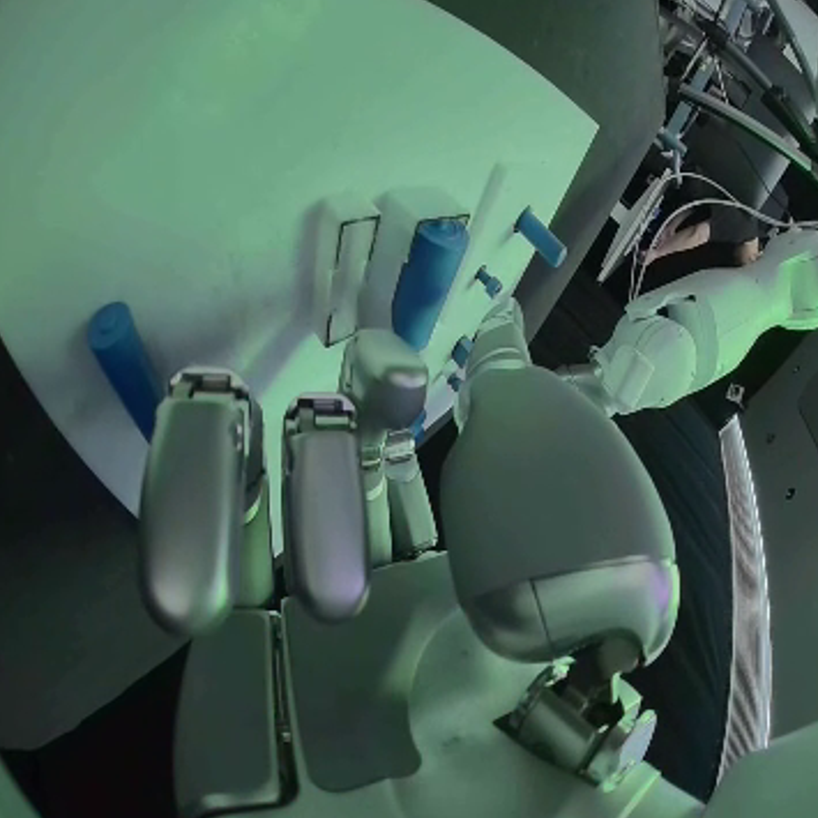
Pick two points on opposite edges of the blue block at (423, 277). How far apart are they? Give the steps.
Real size ~ 2.5 cm
Edge pixels: (402, 270), (450, 287)
Size in the image = sqrt((450 - 402)**2 + (287 - 270)**2) = 51 px
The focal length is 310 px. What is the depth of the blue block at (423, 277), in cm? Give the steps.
Depth = focal length * real size / size in the image = 310 * 2.5 / 51 = 15.2 cm
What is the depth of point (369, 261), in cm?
12.8
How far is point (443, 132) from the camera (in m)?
0.13
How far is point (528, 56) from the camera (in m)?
0.13
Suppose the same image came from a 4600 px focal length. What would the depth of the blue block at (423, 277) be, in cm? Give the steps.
Depth = focal length * real size / size in the image = 4600 * 2.5 / 51 = 225.5 cm
